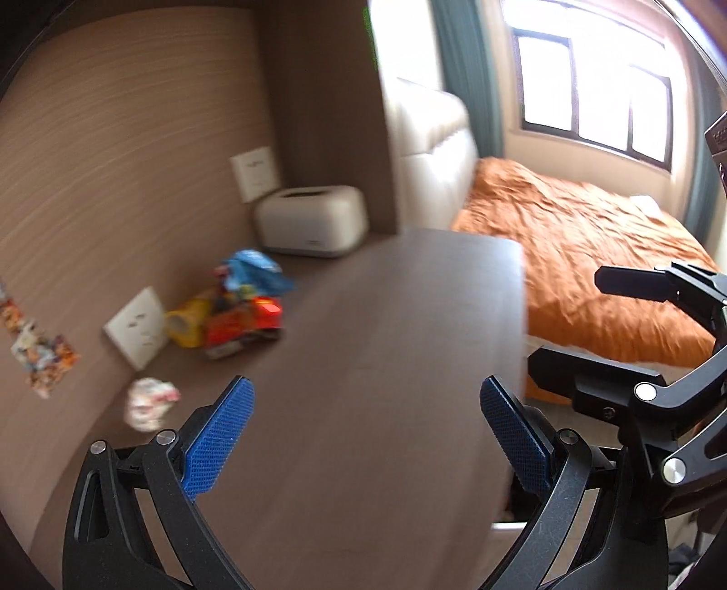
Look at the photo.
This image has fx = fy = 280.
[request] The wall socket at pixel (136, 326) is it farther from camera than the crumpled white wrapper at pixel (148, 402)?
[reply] yes
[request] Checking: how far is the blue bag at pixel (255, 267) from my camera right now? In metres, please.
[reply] Approximately 0.311 m.
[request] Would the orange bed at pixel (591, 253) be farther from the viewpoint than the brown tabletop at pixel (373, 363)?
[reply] yes
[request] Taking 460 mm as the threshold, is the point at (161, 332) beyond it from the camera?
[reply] no
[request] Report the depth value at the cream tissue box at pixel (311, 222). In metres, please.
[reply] It's 0.395 m away.
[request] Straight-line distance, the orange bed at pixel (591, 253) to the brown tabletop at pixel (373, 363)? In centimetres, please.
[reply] Somewhere around 106.3 cm.
